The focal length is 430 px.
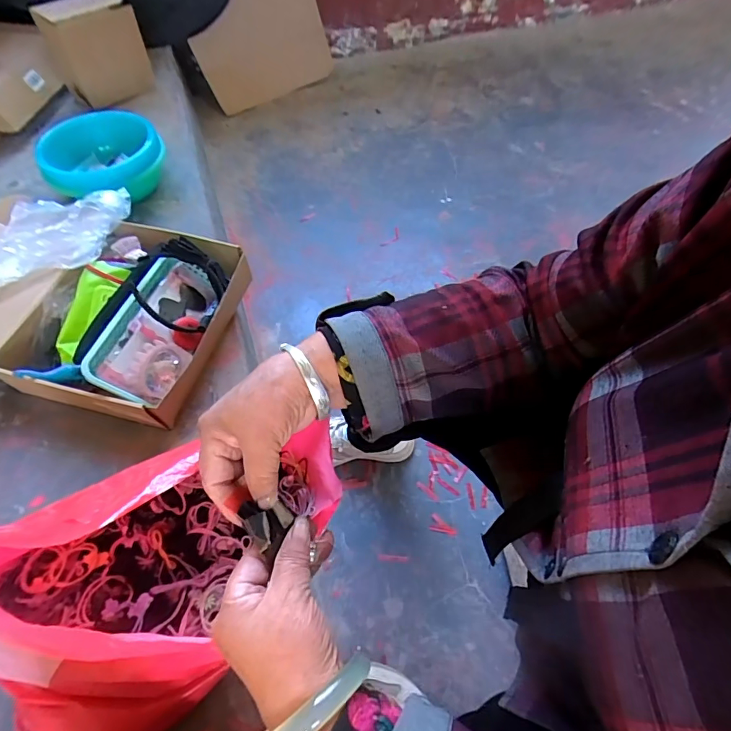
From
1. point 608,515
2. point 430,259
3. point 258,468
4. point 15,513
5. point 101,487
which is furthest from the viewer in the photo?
point 430,259

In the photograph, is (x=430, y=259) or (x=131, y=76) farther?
(x=131, y=76)

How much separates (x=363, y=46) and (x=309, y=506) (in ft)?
6.28

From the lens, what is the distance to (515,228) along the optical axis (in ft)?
3.73

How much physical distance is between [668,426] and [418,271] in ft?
3.11

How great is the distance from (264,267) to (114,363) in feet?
1.82

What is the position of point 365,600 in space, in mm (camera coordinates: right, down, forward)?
(1, 389, 711)

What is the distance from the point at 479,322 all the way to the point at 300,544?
0.684 ft

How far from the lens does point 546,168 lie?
1.37 metres

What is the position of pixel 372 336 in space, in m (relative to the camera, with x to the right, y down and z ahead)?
(0.006, -0.021, 0.316)

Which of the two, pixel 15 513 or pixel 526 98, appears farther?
pixel 526 98

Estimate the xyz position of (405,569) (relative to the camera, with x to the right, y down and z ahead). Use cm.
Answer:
(7.0, 35.1, 73.6)

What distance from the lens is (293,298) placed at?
1.09 metres

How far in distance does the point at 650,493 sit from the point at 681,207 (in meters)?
0.15

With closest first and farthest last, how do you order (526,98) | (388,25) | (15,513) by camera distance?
1. (15,513)
2. (526,98)
3. (388,25)

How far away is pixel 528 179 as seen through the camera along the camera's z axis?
52.25 inches

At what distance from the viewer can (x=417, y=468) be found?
82.7 centimetres

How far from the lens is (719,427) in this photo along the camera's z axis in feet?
0.64

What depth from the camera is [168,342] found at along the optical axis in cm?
69.5

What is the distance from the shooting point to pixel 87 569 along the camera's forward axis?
0.48 metres

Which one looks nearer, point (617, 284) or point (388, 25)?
point (617, 284)

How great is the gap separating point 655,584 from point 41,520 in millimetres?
518

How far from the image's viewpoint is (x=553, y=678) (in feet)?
1.08
